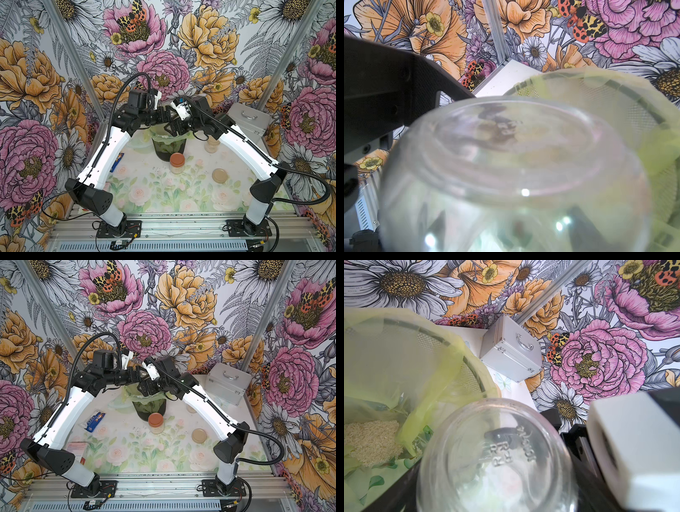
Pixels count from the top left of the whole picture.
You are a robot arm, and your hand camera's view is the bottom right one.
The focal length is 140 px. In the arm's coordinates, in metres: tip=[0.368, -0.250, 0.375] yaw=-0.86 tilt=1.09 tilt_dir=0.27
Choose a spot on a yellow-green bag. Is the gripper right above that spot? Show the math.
Yellow-green bag: at (367, 358)
Where the gripper would land: (499, 462)
Error right in the picture ~ -0.104 m
Error up in the picture ~ 0.108 m
Picture right, in the arm's axes = (cos(yaw), sin(yaw)) = (cos(-0.86), sin(-0.86)) = (0.652, -0.758)
Picture up, in the arm's axes = (-sin(yaw), cos(yaw)) = (0.758, 0.652)
Move = error right * picture right + error up * picture up = -0.104 * (0.652, -0.758) + 0.108 * (0.758, 0.652) = (0.014, 0.149) m
Goal = tip + move = (0.368, -0.250) + (0.014, 0.149) = (0.382, -0.101) m
Length of the move = sqrt(0.014**2 + 0.149**2) = 0.150 m
Lined up (within 0.02 m)? 0.150 >= 0.02, so no
